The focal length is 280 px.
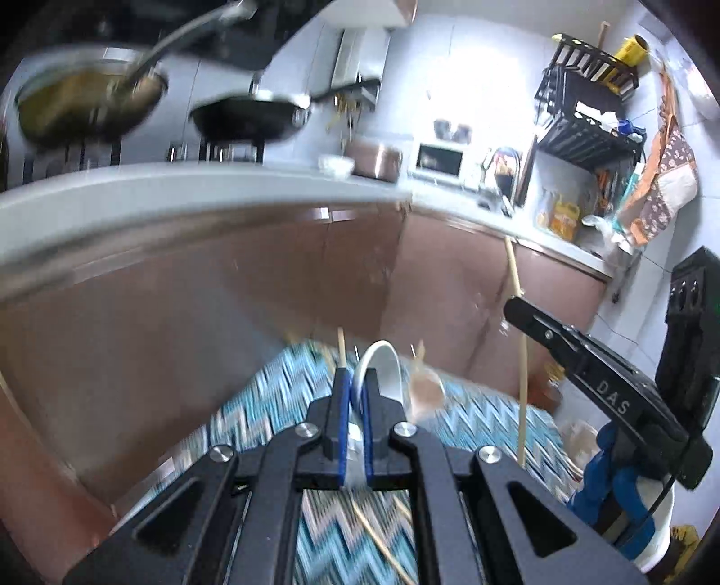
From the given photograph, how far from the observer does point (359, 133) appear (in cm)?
148.1

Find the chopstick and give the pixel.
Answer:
(524, 381)

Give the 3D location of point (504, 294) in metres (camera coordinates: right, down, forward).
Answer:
(0.581, -0.036, 0.977)

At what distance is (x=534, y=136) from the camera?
103.5 cm

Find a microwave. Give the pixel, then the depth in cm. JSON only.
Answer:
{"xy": [439, 160], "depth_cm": 136.2}

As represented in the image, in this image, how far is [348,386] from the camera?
0.11 m

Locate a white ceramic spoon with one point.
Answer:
(383, 369)

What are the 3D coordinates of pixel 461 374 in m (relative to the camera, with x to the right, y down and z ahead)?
(0.477, 0.323, 1.169)

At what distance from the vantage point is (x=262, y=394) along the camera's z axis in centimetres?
42.1

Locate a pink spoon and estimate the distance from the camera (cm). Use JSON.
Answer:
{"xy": [425, 389], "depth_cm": 32.1}

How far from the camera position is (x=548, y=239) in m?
0.83

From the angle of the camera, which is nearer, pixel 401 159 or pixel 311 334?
pixel 311 334

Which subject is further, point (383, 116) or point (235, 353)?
point (383, 116)

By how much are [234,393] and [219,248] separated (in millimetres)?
249

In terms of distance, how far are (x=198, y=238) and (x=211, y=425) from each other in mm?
265

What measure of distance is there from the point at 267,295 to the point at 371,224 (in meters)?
0.41

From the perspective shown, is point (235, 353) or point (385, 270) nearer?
point (235, 353)

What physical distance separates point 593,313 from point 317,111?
1.56 meters

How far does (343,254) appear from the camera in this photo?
63.9 cm

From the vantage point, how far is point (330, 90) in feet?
1.56

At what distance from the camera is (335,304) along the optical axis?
70.1 centimetres
